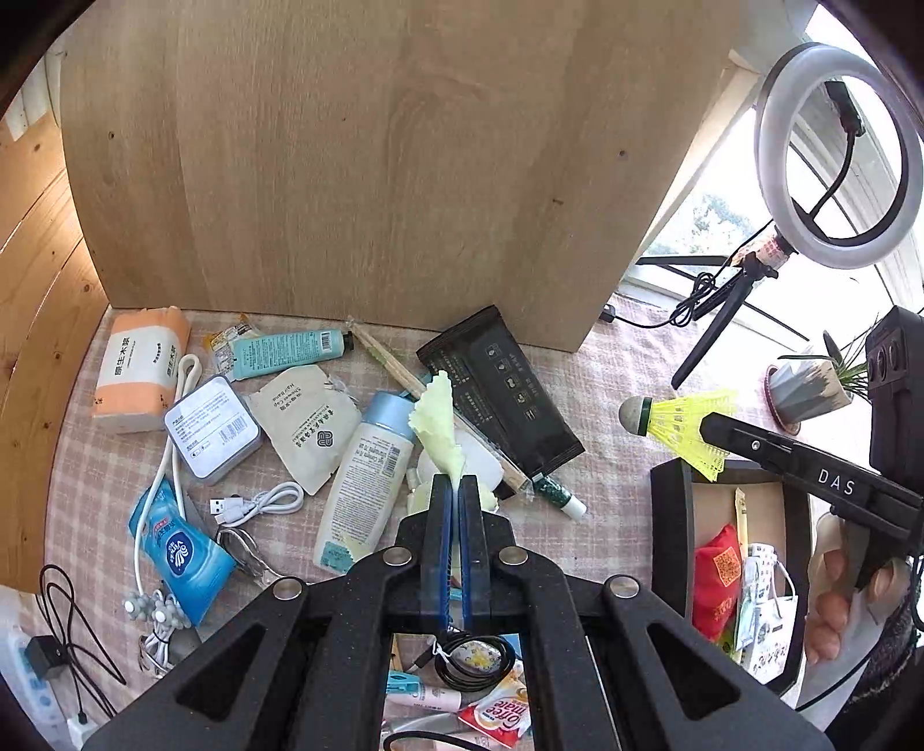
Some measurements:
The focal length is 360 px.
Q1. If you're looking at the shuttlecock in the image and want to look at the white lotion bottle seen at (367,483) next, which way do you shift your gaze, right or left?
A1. left

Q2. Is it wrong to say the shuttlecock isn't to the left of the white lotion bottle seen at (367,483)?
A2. no

